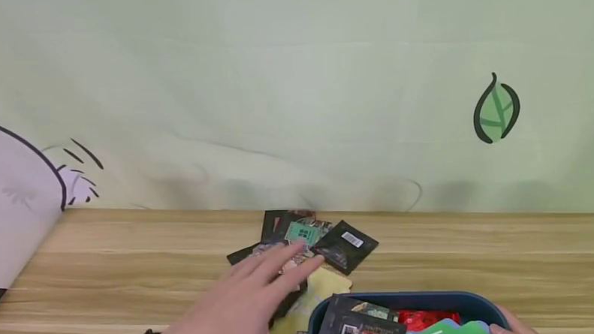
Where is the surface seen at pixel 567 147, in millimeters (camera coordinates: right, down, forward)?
(397, -34, 544)

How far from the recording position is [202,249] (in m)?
0.643

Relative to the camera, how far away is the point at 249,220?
0.686m

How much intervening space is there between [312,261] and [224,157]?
0.841 ft

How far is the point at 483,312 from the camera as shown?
18.00 inches

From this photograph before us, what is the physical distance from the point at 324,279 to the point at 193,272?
0.207 metres

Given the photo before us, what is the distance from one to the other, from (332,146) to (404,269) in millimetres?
240

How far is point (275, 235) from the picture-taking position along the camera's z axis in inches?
25.40

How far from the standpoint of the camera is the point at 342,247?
2.041 feet

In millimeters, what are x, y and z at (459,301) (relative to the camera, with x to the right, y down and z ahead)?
(211, 193, 471)

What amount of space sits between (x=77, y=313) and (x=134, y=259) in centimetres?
11.1

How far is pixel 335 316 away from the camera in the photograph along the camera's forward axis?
467 mm

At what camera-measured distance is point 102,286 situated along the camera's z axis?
60.6 centimetres

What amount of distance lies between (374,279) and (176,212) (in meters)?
0.381

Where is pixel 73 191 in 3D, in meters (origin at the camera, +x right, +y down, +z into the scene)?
(-0.388, 0.050, 0.718)

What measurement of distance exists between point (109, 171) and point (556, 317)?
0.722 m

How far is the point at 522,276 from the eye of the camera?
549 mm

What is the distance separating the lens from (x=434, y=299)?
0.475m
